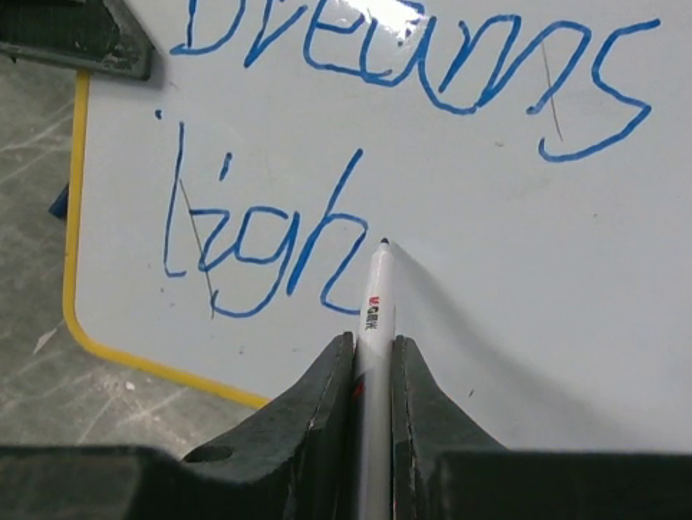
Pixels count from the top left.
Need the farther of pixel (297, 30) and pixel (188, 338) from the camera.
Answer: That would be pixel (188, 338).
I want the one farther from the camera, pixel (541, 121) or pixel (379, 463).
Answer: It would be pixel (541, 121).
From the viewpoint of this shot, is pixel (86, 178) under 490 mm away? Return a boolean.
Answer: True
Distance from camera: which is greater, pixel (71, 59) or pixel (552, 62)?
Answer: Pixel (71, 59) is the farther one.
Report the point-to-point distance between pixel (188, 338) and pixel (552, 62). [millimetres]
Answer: The distance is about 172 mm.
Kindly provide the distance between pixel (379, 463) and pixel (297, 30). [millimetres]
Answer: ~159 mm
